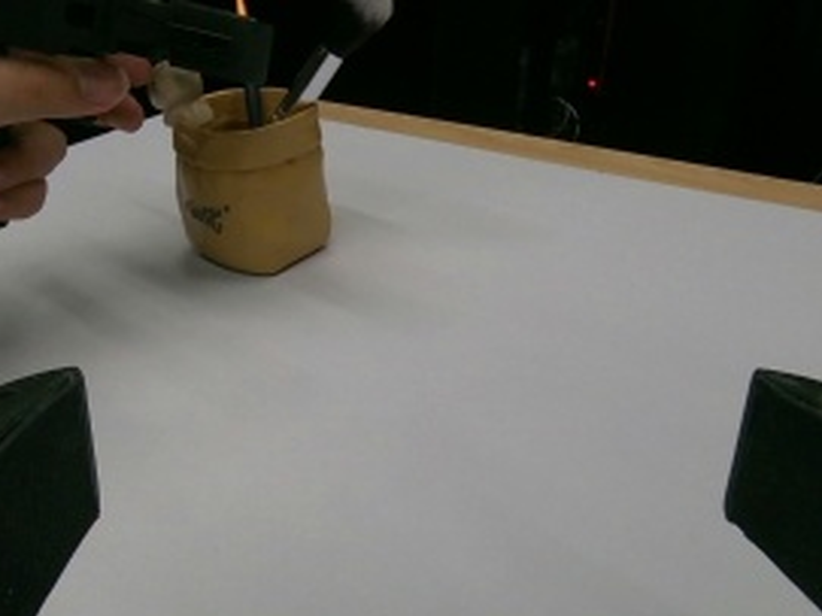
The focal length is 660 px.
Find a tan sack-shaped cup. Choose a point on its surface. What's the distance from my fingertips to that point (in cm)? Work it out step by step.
Where the fingertips would meet: pixel (402, 402), depth ≈ 11.2 cm
Tan sack-shaped cup: pixel (250, 168), depth ≈ 31.3 cm
Ahead = object depth - fingertip depth = 31.3 - 11.2 = 20.1 cm
Right of the fingertips ≈ -5.6 cm
Down from the fingertips ≈ -9.9 cm
Distance = √(ahead² + right² + down²) = √(20.1² + (-5.6)² + (-9.9)²) = 23.1 cm
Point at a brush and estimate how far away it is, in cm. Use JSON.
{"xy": [353, 31], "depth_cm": 30.2}
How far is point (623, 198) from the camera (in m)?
0.389
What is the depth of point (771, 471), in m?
0.083
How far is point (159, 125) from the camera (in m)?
0.591
